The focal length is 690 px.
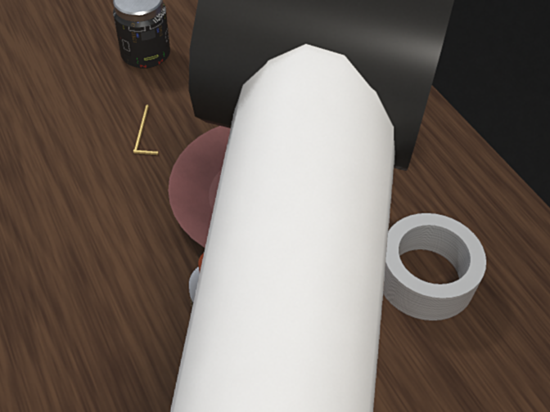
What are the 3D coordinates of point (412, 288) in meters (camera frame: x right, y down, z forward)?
(0.141, 0.085, 0.720)

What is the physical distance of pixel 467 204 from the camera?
0.852m

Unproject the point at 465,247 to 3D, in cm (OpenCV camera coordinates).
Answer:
(20.5, 4.5, 76.0)

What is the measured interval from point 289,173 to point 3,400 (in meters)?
0.541

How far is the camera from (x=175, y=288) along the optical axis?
765 millimetres

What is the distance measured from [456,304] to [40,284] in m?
0.450

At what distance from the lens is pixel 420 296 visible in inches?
28.38

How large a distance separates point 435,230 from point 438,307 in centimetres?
9.2

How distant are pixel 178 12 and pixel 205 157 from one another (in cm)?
31.3

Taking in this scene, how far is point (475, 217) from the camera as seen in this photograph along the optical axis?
2.757ft

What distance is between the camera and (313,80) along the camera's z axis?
0.281 meters

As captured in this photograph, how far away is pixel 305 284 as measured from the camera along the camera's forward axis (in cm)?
24.1

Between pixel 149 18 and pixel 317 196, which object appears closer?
pixel 317 196

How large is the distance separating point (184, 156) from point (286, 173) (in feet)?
1.996

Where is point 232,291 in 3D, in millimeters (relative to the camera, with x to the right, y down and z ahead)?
(-15, 30, 245)

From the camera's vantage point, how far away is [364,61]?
0.939 ft

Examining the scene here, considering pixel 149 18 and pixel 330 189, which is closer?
pixel 330 189

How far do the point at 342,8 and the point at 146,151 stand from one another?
625 mm

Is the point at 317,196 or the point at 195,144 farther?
the point at 195,144

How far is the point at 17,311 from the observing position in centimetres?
74.0

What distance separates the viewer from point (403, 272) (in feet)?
2.402
